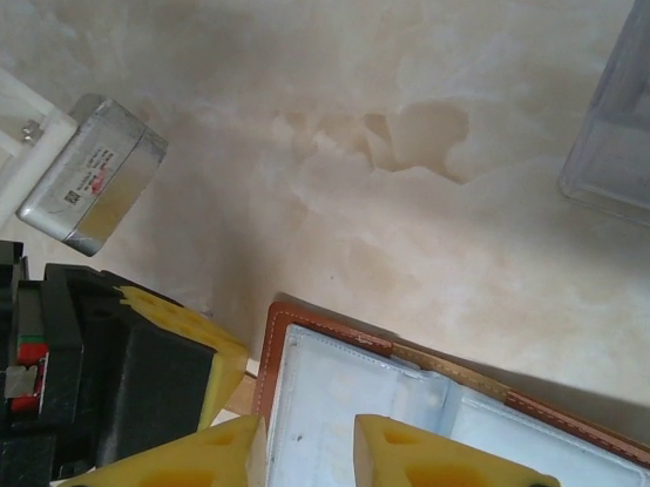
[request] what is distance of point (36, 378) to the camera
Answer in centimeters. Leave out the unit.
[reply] 11.8
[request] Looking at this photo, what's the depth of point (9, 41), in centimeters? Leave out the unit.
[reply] 29.9
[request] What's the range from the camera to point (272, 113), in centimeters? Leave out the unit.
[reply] 20.2
